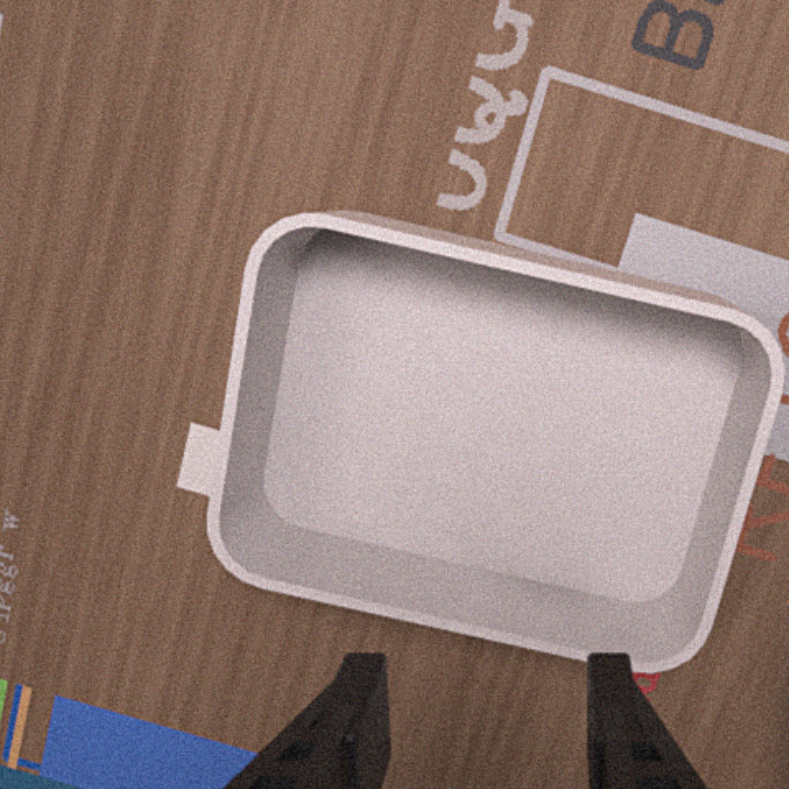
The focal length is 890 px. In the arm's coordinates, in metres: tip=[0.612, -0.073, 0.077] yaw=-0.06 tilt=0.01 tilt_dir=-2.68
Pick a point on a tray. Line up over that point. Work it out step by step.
Tray: at (489, 438)
Where the gripper would land: (526, 433)
Error right in the picture: about -0.013 m
Error up in the picture: about -0.002 m
Picture right, in the arm's axes = (cos(yaw), sin(yaw)) = (cos(-0.06), sin(-0.06)) = (0.998, -0.060)
Picture up, in the arm's axes = (-sin(yaw), cos(yaw)) = (0.060, 0.998)
Move = error right * picture right + error up * picture up = -0.013 * (0.998, -0.060) + (-0.002) * (0.060, 0.998) = (-0.013, -0.001) m
Goal = tip + move = (0.612, -0.073) + (-0.013, -0.001) = (0.599, -0.074) m
Distance to move = sqrt((-0.013)^2 + (-0.001)^2) = 0.013 m
Lined up to begin with (within 0.02 m)? 0.013 < 0.02, so yes
